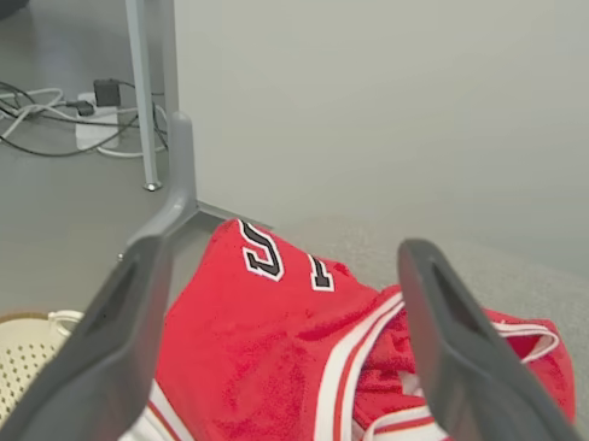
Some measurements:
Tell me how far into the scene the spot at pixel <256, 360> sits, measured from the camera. 269 millimeters, roughly.
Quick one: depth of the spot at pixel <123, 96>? Around 1364 millimeters.
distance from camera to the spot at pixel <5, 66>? It's about 1483 millimeters away.
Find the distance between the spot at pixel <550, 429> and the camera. I'd estimate 67 millimeters.
